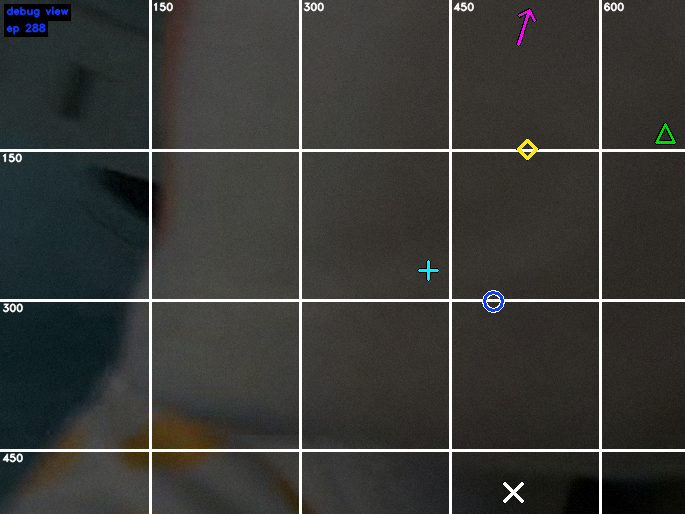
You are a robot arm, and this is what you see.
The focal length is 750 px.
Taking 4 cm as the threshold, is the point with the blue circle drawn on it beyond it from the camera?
Yes
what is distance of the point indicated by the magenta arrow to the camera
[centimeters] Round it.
7
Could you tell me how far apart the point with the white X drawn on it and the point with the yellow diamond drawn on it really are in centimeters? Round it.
3
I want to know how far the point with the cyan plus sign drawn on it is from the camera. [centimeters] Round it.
7
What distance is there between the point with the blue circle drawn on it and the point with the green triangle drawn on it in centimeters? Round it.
2
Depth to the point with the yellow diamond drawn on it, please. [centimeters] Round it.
7
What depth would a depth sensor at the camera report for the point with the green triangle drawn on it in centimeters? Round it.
7
